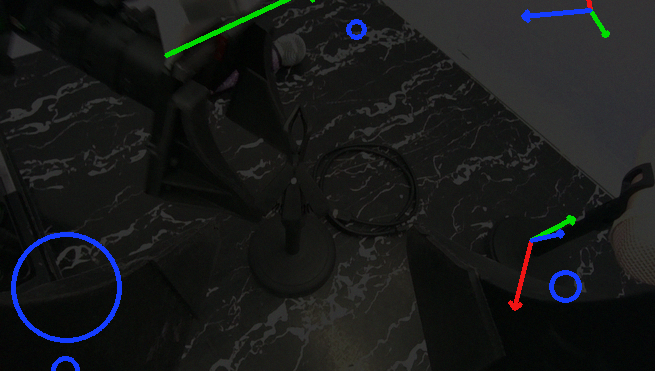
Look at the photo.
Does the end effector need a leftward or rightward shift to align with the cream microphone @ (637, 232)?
right
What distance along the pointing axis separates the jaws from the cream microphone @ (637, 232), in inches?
1.5
